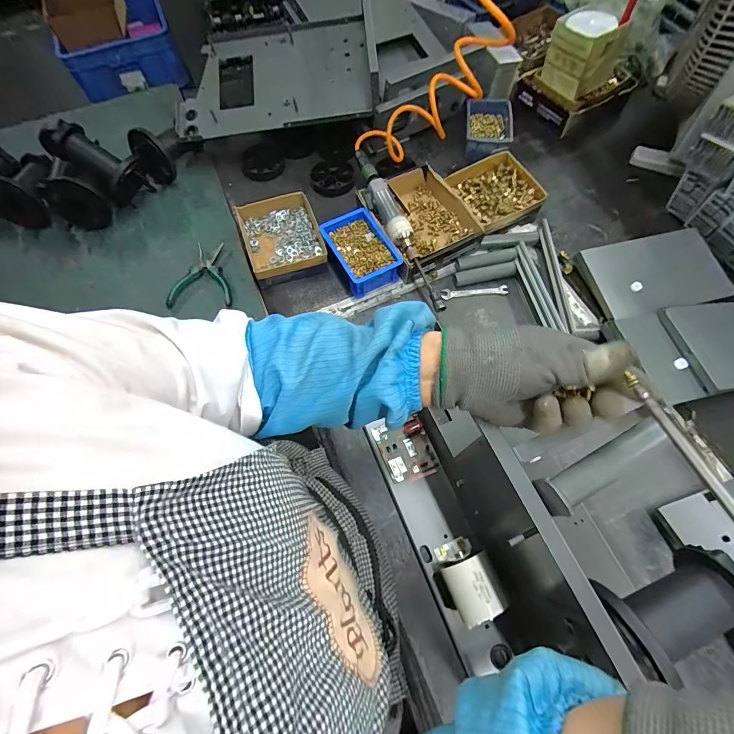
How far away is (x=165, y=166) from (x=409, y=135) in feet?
1.709

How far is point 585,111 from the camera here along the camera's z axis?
0.819 m

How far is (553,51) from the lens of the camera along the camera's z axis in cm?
78.9

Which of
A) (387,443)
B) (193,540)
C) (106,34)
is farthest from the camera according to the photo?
(106,34)

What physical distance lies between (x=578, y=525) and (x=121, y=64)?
2.027 metres

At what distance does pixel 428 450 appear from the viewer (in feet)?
1.750

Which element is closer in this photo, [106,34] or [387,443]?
[387,443]

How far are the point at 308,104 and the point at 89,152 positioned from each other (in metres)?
0.506

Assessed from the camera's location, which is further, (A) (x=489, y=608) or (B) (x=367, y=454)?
(B) (x=367, y=454)

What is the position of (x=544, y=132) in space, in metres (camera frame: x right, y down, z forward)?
(0.407, -0.539, 0.847)

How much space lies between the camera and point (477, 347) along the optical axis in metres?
0.276

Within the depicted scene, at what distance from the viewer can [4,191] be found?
2.350ft

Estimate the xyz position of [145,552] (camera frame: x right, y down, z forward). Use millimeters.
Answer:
(-103, 86, 170)

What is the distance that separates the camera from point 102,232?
745 mm

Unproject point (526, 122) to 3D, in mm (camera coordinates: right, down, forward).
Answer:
(373, -572, 861)

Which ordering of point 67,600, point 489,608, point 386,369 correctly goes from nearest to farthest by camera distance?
point 67,600
point 386,369
point 489,608

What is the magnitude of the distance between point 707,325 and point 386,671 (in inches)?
28.82

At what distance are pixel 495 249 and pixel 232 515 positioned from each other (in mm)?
660

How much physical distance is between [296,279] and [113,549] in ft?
1.867

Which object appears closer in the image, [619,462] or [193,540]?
[193,540]

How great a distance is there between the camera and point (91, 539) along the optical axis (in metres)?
0.159

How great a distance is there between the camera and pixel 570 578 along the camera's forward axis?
25.0 centimetres

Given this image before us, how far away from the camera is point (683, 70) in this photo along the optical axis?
70.1 centimetres
